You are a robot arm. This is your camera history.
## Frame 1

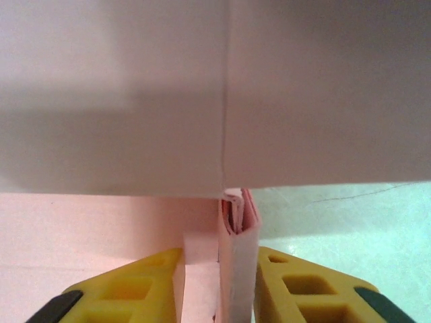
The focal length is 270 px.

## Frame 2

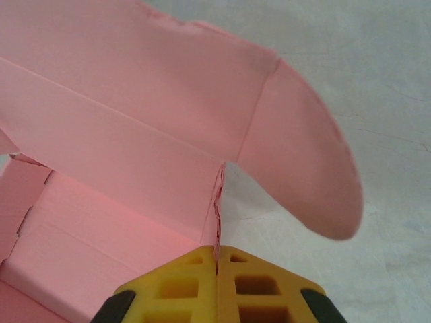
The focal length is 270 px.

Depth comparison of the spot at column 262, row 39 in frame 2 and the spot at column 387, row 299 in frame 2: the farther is the spot at column 262, row 39 in frame 2.
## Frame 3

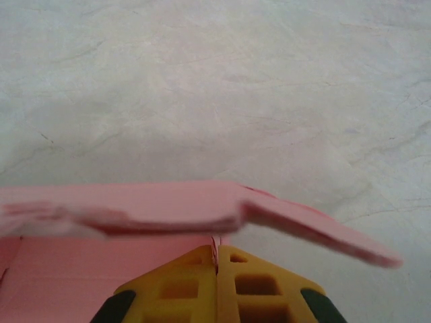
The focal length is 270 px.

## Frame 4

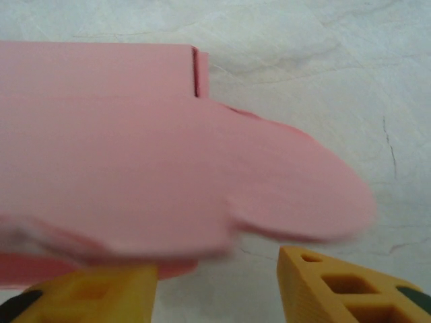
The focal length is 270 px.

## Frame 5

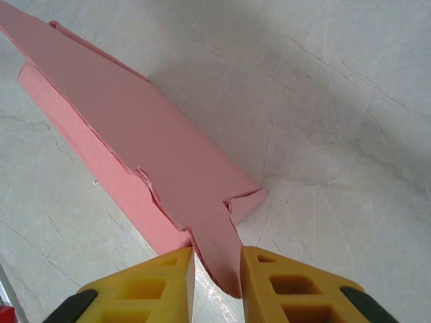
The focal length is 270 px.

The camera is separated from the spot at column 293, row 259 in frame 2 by 19.5 centimetres.
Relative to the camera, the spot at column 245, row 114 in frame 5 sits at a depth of 21.7 centimetres.
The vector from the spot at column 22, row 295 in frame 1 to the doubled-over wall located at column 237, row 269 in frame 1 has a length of 10.3 centimetres.
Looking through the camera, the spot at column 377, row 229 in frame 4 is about 15.6 centimetres away.
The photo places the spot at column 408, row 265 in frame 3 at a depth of 17.5 centimetres.
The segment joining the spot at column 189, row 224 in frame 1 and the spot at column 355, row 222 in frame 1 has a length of 6.4 centimetres.
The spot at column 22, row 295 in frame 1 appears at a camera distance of 11.0 centimetres.
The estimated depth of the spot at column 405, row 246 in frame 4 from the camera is 15.3 centimetres.
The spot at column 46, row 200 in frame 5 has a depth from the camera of 28.2 centimetres.
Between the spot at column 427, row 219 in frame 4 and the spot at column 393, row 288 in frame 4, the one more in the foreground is the spot at column 393, row 288 in frame 4.
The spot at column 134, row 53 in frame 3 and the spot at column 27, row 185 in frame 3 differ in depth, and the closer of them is the spot at column 27, row 185 in frame 3.
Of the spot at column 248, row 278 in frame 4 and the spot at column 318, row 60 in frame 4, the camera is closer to the spot at column 248, row 278 in frame 4.
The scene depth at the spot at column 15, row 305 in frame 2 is 19.2 centimetres.
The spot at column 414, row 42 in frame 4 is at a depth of 21.0 centimetres.
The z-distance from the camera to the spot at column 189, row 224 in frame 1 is 10.1 centimetres.
